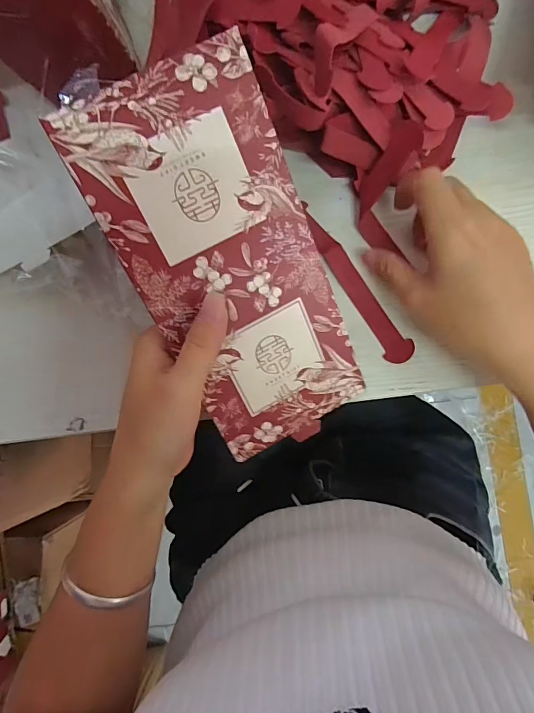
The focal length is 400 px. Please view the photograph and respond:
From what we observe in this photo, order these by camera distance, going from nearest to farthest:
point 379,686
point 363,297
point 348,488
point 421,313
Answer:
point 379,686 → point 421,313 → point 363,297 → point 348,488

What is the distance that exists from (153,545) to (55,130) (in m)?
0.232

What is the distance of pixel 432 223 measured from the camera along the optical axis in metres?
0.227

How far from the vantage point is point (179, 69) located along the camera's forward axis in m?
0.186

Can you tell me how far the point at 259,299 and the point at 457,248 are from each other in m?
0.112

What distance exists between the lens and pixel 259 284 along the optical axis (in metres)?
0.227

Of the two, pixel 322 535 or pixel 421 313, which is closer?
pixel 421 313

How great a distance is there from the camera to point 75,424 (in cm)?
28.6

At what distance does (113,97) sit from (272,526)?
0.305m

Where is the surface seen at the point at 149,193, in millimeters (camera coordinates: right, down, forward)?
(-58, -79, 198)

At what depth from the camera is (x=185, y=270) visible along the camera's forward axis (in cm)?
21.3

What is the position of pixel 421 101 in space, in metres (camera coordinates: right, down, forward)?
(0.094, -0.155, 0.246)

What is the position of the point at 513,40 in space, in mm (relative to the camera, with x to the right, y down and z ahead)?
(178, -228, 292)

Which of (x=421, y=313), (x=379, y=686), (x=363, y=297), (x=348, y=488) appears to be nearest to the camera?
(x=379, y=686)

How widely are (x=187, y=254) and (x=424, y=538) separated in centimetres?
27.9

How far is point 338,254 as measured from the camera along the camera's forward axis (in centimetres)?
28.1

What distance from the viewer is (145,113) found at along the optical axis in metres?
0.188

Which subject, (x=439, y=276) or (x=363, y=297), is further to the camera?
(x=363, y=297)

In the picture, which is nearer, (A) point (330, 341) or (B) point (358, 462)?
(A) point (330, 341)

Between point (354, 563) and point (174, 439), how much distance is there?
173 millimetres

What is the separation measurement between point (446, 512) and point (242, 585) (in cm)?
21.9

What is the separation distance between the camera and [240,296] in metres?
0.226

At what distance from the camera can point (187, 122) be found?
19.2 cm
